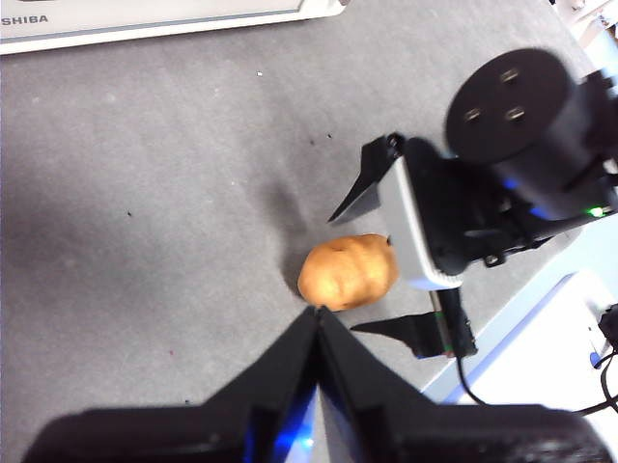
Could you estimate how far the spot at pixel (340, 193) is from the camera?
About 43.8 centimetres
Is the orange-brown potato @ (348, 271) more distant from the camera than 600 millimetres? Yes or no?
No
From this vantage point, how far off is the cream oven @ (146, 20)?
About 36.1 centimetres
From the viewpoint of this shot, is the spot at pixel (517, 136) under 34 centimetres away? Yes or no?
Yes
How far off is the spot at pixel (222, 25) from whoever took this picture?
About 40.9 centimetres
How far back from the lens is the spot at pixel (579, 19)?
About 160.7 centimetres
